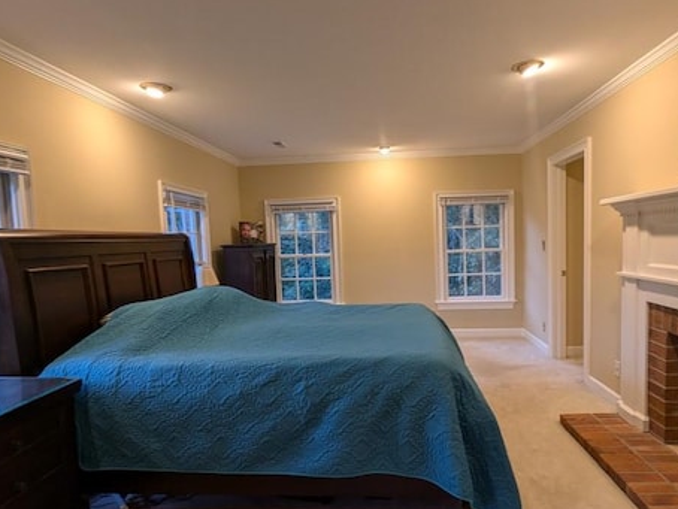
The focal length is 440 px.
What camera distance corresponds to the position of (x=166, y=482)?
199cm

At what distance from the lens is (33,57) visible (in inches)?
97.7

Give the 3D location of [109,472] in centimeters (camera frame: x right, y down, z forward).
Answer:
(-107, 102, 202)

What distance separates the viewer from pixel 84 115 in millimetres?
2931

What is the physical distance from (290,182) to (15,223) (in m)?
3.40

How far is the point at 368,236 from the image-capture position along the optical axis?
18.0ft

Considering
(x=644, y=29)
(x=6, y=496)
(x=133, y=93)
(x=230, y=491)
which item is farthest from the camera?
(x=133, y=93)

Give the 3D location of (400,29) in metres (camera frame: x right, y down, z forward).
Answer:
(0.32, -1.13, 2.26)

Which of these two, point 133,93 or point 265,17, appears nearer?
point 265,17

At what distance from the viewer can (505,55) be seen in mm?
2603

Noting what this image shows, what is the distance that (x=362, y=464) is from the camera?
72.5 inches

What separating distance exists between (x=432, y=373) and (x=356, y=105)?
7.72 ft

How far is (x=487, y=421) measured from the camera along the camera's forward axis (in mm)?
1816

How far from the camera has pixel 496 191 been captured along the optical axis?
526cm

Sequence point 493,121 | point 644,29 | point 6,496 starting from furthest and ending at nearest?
point 493,121
point 644,29
point 6,496

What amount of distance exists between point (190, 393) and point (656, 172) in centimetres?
290

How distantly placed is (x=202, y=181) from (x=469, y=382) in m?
3.62

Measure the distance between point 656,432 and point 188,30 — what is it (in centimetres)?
343

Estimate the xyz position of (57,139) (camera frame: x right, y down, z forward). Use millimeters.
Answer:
(-1662, -673, 2684)

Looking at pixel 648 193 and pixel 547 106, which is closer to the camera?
pixel 648 193

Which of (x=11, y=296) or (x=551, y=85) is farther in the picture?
(x=551, y=85)

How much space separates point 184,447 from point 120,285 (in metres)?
1.23

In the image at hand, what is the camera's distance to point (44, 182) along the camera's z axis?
2571mm
